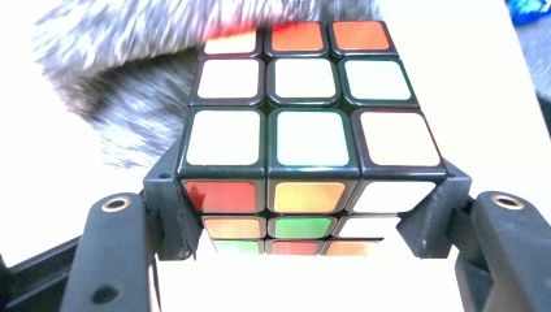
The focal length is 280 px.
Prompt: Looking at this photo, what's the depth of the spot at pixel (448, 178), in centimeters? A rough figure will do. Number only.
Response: 7

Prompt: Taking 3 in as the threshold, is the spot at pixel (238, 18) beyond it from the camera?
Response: Yes.

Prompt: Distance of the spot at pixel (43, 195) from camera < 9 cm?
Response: No.

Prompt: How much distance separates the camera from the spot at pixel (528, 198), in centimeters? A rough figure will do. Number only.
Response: 15

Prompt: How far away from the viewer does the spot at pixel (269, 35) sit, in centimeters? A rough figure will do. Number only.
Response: 10

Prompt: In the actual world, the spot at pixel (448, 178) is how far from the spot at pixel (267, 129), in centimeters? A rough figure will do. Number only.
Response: 5

